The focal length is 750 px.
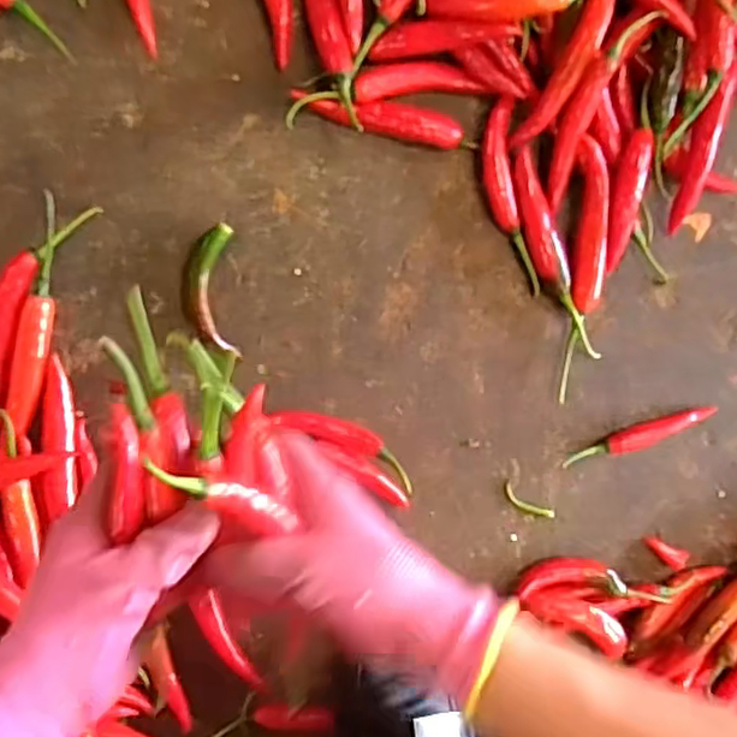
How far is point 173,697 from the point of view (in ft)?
1.763

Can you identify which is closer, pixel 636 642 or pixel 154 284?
pixel 154 284

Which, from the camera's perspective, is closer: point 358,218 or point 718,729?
point 718,729

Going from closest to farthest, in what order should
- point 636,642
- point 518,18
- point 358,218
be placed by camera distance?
point 518,18
point 358,218
point 636,642

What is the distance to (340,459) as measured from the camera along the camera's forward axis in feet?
1.707

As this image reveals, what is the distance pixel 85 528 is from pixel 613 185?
0.398 m

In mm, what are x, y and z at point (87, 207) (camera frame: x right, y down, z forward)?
(-190, -109, 500)

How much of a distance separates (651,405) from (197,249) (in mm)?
350

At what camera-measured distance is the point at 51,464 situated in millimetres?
491

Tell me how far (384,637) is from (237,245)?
0.923 ft

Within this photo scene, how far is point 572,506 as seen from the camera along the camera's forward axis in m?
0.566

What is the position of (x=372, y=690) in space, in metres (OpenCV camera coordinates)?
(0.002, 0.222, 0.516)

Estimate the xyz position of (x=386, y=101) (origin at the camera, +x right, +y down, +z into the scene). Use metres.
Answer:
(0.012, -0.179, 0.500)

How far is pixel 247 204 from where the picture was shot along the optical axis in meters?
0.508

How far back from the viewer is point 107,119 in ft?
1.622

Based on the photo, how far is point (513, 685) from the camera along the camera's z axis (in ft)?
1.126

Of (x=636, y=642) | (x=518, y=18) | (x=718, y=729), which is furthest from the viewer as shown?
(x=636, y=642)

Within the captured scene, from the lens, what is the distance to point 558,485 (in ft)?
1.842

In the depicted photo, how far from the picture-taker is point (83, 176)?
0.497 metres

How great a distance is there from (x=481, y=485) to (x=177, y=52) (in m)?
0.367

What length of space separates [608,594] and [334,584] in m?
0.292

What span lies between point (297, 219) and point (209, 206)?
0.060 meters
